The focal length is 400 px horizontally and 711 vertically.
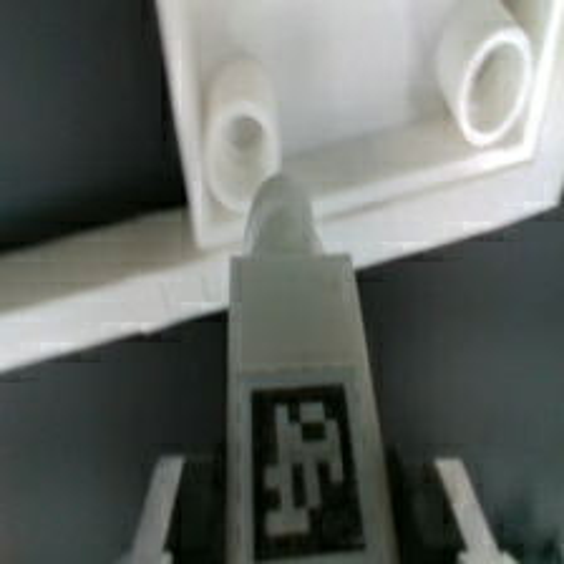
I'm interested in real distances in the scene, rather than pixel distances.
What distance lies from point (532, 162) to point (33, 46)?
0.240 meters

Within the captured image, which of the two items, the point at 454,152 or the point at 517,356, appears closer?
the point at 454,152

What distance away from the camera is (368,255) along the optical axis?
0.213 m

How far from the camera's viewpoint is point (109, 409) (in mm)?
263

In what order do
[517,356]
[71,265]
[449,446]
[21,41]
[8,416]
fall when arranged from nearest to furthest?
[21,41]
[71,265]
[8,416]
[517,356]
[449,446]

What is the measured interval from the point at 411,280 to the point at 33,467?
26.6cm

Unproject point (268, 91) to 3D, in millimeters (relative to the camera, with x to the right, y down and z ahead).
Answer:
(-8, -49, 188)

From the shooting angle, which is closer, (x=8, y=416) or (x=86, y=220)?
(x=86, y=220)

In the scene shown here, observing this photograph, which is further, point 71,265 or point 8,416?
point 8,416

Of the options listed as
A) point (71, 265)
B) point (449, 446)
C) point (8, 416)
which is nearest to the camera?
point (71, 265)

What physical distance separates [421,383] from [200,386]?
0.167 metres

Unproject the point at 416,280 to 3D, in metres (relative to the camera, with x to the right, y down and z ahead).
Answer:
(0.087, 0.001, 0.265)

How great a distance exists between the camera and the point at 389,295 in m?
0.268

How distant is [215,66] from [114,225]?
0.247 ft

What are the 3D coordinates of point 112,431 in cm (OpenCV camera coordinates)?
(-11.8, 5.9, 27.1)

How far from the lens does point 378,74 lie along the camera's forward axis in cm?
20.2

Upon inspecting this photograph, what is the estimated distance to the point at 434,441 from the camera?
335 mm

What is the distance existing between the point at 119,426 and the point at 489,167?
0.242 metres

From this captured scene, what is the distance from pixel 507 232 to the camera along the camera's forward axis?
25.6 centimetres

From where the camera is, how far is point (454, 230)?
0.214 meters

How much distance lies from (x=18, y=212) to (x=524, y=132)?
0.844 ft

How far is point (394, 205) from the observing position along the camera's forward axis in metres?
0.201

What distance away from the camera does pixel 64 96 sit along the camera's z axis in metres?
0.188
